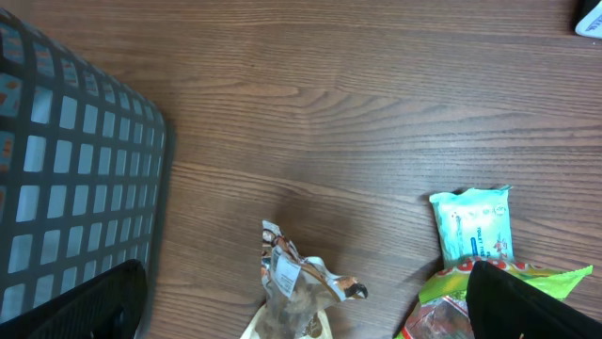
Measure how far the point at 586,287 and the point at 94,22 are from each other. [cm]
73.7 centimetres

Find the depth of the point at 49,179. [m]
The depth is 0.229 metres.

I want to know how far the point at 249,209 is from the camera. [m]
About 0.406 metres.

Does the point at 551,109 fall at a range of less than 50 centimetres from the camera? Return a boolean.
True

